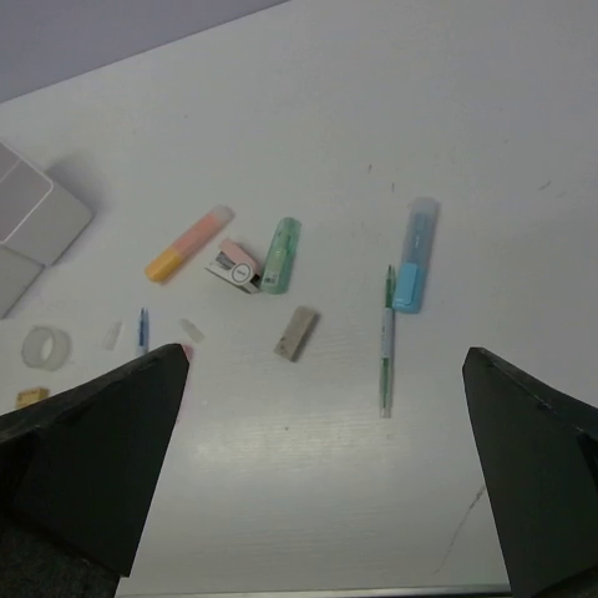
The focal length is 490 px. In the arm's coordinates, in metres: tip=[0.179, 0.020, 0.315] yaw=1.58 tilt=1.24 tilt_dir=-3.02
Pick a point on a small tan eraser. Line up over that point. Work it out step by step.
Small tan eraser: pixel (307, 317)
Spot straight below the gripper: (445, 434)
Offset right in the picture: about -0.125 m
Offset up in the picture: about 0.112 m
Picture right, in the arm's axes = (cos(yaw), sin(yaw)) = (cos(1.58), sin(1.58)) = (-0.009, 1.000)
Picture up, in the arm's axes = (-sin(yaw), cos(yaw)) = (-1.000, -0.009)
Move = offset right * picture right + offset up * picture up = -0.125 * (-0.009, 1.000) + 0.112 * (-1.000, -0.009) = (-0.111, -0.126) m
Target = tip + move = (0.179, 0.020) + (-0.111, -0.126) = (0.068, -0.106) m
Distance to move = sqrt((-0.111)^2 + (-0.126)^2) = 0.168 m
Lined up before moving (within 0.02 m)? 0.168 >= 0.02, so no
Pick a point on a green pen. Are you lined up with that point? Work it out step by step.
Green pen: pixel (386, 333)
Spot straight below the gripper: (445, 434)
Offset right in the picture: about -0.048 m
Offset up in the picture: about 0.092 m
Picture right, in the arm's axes = (cos(yaw), sin(yaw)) = (cos(1.58), sin(1.58)) = (-0.009, 1.000)
Picture up, in the arm's axes = (-sin(yaw), cos(yaw)) = (-1.000, -0.009)
Move = offset right * picture right + offset up * picture up = -0.048 * (-0.009, 1.000) + 0.092 * (-1.000, -0.009) = (-0.092, -0.049) m
Target = tip + move = (0.179, 0.020) + (-0.092, -0.049) = (0.087, -0.029) m
Distance to move = sqrt((-0.092)^2 + (-0.049)^2) = 0.104 m
Lined up (within 0.02 m)? 0.104 >= 0.02, so no
